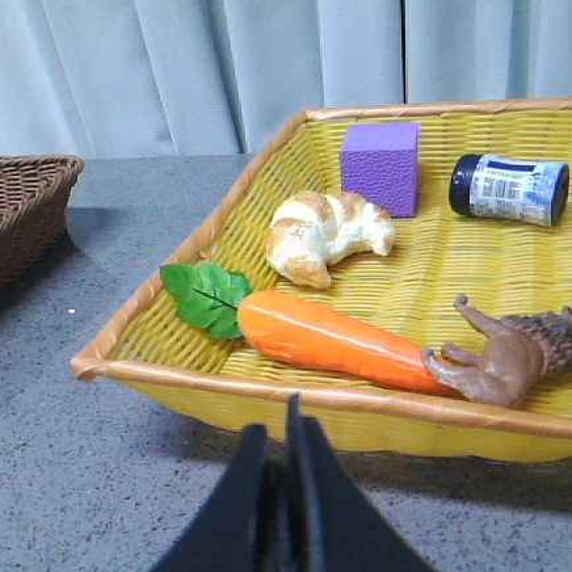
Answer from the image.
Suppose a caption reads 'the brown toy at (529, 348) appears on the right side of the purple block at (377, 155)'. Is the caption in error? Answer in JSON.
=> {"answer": "no"}
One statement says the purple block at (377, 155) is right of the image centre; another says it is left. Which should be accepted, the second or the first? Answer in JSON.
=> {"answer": "the first"}
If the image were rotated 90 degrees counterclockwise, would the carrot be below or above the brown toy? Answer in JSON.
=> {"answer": "below"}
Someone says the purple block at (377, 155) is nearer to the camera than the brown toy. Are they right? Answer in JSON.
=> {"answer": "no"}
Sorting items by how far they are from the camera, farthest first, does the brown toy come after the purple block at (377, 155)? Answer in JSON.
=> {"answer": "yes"}
